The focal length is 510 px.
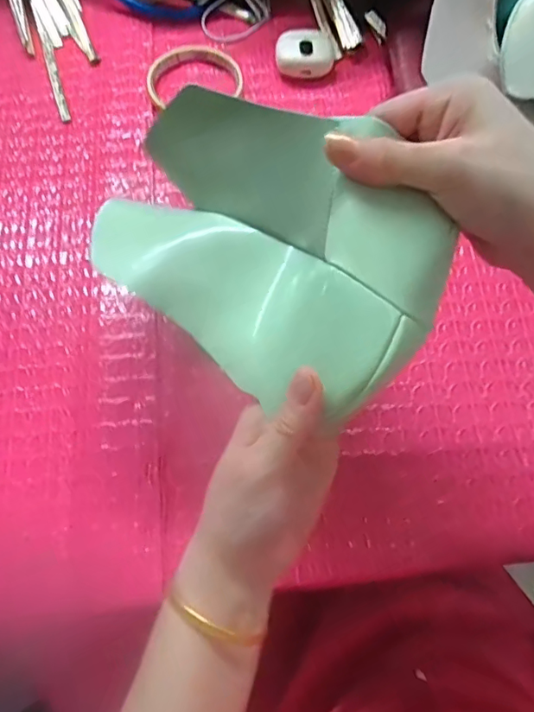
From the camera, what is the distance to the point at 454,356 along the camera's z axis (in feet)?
1.24

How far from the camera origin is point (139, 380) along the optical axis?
362 mm

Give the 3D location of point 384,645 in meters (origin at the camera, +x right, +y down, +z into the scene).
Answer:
(0.099, 0.244, 0.426)

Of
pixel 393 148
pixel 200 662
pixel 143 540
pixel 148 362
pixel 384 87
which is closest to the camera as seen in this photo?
pixel 393 148

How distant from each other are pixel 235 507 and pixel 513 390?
9.57 inches

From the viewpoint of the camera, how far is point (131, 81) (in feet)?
1.55

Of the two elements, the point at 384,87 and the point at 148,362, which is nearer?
the point at 148,362

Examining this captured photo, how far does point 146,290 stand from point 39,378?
0.15 meters

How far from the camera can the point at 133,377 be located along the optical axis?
363mm

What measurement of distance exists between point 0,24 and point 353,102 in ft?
1.16

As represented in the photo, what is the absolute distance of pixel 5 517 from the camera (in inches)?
12.96

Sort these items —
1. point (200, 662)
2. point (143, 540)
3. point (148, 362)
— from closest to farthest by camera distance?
point (200, 662) → point (143, 540) → point (148, 362)

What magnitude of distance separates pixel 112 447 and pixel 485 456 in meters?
0.25

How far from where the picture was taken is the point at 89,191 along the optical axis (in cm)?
42.4

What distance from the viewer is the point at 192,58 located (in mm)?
482

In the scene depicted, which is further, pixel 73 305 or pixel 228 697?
pixel 73 305

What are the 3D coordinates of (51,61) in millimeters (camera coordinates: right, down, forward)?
(-205, -279, 482)

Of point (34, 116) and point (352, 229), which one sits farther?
point (34, 116)

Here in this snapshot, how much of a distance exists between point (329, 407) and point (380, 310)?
0.05 metres

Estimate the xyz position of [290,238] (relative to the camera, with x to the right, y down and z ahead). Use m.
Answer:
(0.012, -0.058, 0.252)

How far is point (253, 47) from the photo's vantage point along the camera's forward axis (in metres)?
0.50

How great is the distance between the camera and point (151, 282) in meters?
0.26

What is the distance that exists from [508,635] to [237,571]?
33.2cm
